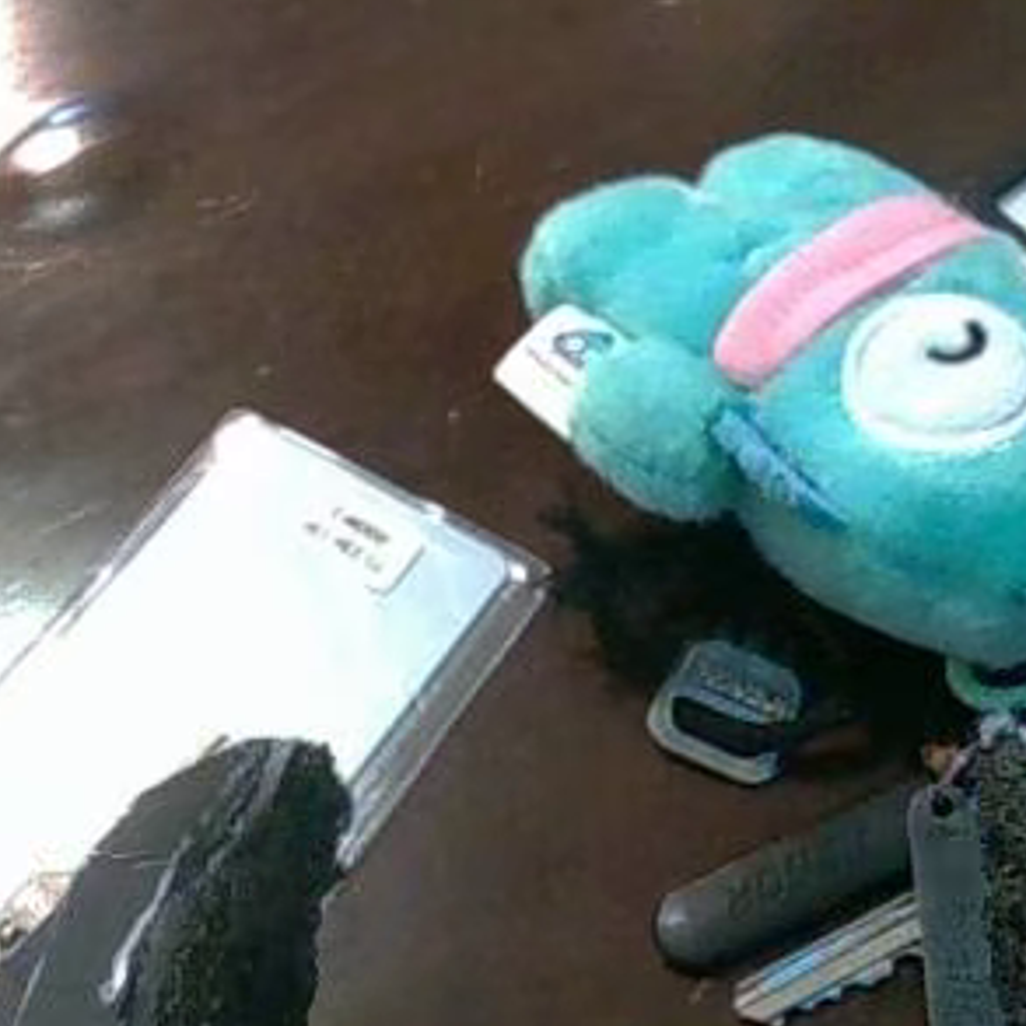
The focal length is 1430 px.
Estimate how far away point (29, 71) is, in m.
0.30
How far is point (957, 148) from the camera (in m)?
0.26
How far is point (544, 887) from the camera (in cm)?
19.6
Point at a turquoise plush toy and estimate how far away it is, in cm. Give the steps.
Pixel: (954, 442)
Opposite edges: (789, 575), (976, 223)
Span in pixels = √((976 − 789)² + (575 − 223)²) = 399 px
Real span ≈ 5.3 cm
Distance from the camera = focal length × real span / span in pixels = 1430 × 5.3 / 399 = 19.0 cm
